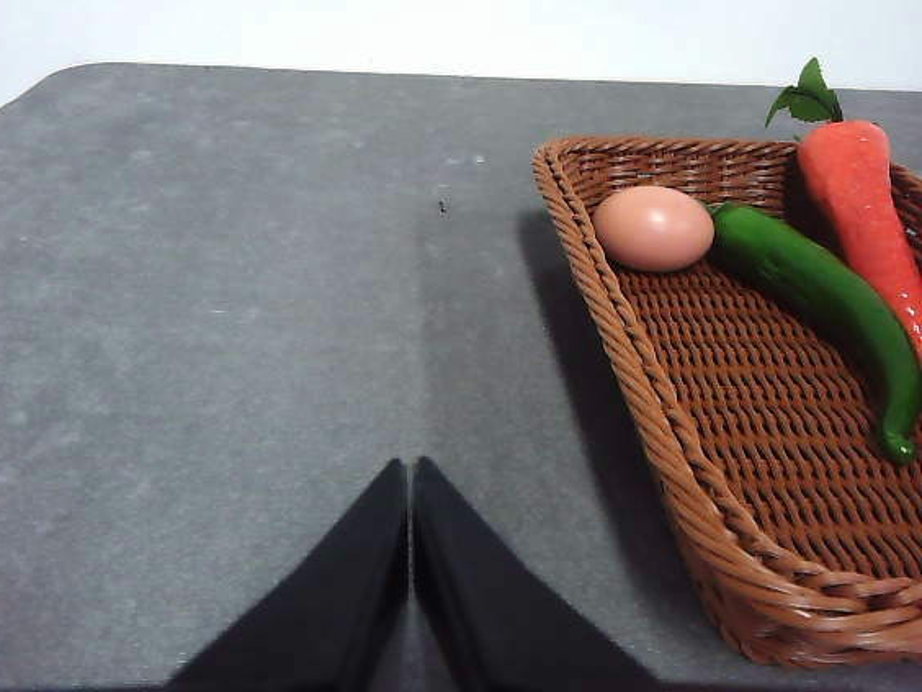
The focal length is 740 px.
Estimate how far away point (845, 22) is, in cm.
71.2
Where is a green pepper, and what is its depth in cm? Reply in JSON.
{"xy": [824, 301], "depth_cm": 35.5}
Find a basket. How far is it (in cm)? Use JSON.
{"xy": [661, 431], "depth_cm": 22.9}
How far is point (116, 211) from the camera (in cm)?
48.3
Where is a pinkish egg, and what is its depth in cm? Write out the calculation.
Position in the image: (653, 226)
Opposite edges: (653, 187), (653, 272)
Apparent size = 272 - 187 = 85 px
True size ~ 4.6 cm
Depth = focal length * true size / apparent size = 740 * 4.6 / 85 = 40.0 cm
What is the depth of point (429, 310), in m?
0.40
